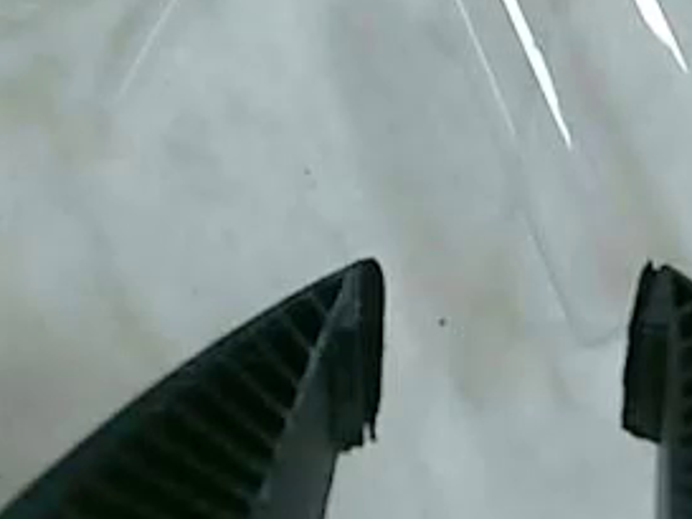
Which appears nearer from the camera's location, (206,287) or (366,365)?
(366,365)

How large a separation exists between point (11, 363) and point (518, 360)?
3.08 inches

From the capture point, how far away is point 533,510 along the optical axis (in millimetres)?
180

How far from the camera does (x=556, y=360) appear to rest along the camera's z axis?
0.189 metres

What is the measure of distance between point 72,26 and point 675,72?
0.110m

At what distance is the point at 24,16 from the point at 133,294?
0.179 feet

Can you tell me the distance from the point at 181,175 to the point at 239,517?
0.341ft

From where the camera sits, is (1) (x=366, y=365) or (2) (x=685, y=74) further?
(2) (x=685, y=74)

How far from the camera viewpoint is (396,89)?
0.203 metres

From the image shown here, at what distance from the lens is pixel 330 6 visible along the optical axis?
0.208 m

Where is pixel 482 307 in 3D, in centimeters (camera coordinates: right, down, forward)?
(2.3, 0.8, 19.1)

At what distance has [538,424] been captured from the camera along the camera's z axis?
7.28 inches

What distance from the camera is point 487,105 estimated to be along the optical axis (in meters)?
0.204

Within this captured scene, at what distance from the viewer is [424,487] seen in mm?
180

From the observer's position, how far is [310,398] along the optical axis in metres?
0.118

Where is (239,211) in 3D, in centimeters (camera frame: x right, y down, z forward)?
(-1.8, -0.8, 19.3)

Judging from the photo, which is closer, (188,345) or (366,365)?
(366,365)

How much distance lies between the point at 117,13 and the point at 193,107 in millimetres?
23

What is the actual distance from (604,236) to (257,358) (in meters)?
0.095

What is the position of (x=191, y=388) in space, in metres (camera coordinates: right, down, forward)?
(-0.015, 0.012, 0.114)

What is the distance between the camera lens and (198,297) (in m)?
0.187
